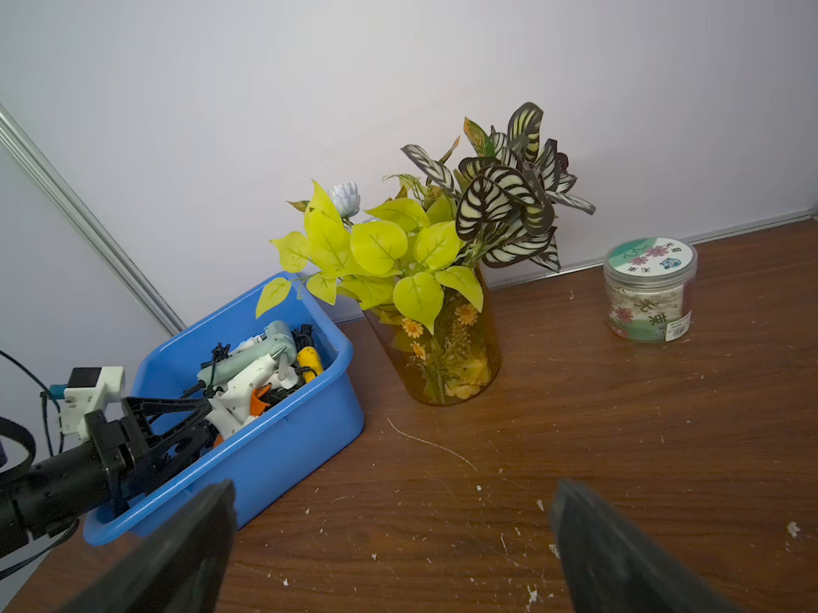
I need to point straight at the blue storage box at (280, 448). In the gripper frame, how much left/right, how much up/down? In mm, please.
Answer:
123 to the left, then 226 down
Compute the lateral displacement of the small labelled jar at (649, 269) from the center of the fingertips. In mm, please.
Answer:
282 to the right
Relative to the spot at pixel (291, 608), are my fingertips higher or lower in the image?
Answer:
Higher.
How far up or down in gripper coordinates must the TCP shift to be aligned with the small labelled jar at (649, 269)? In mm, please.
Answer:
43 down
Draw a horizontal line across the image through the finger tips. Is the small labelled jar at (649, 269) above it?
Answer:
Yep.
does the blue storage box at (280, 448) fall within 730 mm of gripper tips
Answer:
Yep.
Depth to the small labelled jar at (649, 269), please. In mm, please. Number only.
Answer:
372
